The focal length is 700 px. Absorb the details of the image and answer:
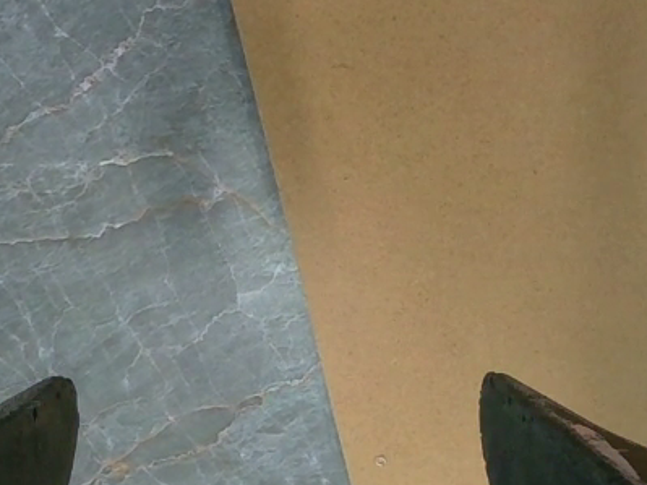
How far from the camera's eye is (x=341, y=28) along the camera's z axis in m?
0.214

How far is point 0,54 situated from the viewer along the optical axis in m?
0.221

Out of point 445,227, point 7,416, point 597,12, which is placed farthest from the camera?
point 445,227

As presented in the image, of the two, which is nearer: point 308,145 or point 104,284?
point 308,145

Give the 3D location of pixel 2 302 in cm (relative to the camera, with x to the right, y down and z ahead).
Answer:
(-11.9, 2.2, 25.1)

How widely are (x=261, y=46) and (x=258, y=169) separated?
3.8cm

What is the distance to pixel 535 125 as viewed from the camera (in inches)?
8.69

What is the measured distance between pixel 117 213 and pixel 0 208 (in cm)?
4.2

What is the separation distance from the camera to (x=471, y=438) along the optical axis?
25.9 cm

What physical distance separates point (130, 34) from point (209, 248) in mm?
72

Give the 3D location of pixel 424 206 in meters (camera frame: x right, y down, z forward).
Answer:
(0.032, -0.011, 0.231)

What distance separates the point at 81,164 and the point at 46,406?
126 millimetres

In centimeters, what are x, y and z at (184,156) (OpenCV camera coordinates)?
(-4.6, -2.8, 22.9)

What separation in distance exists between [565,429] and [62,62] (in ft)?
0.610

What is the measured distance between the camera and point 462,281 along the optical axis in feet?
0.782

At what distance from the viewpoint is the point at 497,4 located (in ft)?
0.689

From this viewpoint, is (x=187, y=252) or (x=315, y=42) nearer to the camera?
(x=315, y=42)

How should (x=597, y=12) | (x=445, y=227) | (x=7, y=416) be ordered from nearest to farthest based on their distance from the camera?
(x=7, y=416) → (x=597, y=12) → (x=445, y=227)

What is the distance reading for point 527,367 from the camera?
248 mm

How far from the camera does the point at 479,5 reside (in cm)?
21.0

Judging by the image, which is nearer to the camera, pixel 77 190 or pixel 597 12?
pixel 597 12

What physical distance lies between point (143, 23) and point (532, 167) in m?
0.128

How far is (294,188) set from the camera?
231 mm
